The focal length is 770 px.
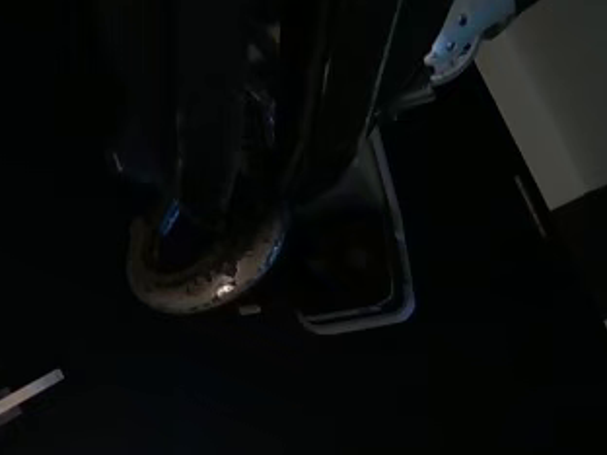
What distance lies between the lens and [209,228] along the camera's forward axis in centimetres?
9.3

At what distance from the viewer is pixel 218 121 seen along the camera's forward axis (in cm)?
8.1

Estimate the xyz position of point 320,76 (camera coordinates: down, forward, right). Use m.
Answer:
(-0.015, 0.080, 0.001)

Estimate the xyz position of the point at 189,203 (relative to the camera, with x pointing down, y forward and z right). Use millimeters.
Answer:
(-3, 89, -13)

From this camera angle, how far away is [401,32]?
0.264 ft

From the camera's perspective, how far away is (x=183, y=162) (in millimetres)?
85

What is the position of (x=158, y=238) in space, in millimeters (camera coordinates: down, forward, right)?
(2, 111, -21)

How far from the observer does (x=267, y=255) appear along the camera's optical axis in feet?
0.308

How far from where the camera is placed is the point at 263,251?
9.4cm

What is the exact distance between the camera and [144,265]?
113mm

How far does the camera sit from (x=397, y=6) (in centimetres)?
7.7

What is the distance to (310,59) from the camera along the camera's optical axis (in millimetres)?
79
